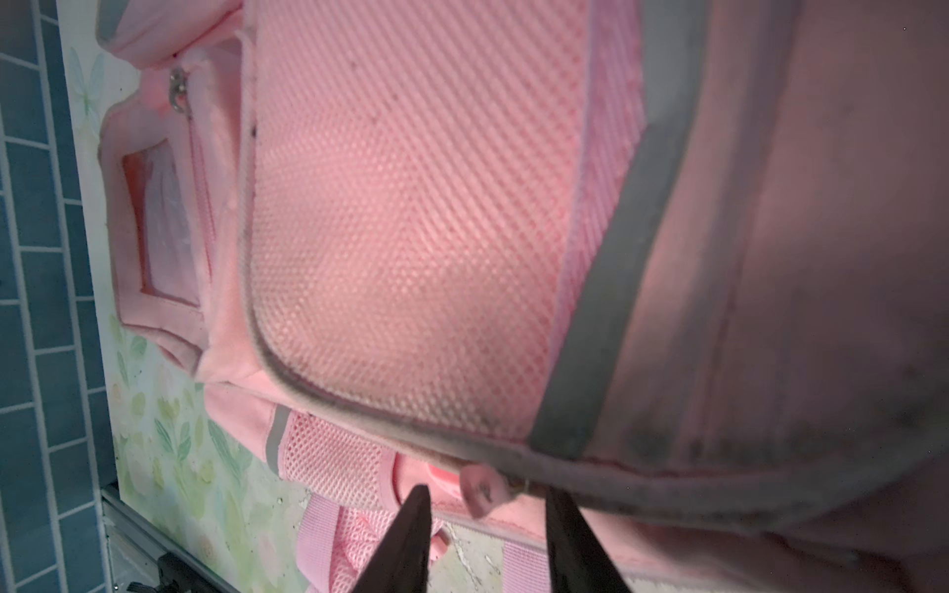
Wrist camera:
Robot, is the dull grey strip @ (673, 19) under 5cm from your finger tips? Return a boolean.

false

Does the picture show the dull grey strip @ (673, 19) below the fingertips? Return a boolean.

false

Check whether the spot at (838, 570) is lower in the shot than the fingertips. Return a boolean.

true

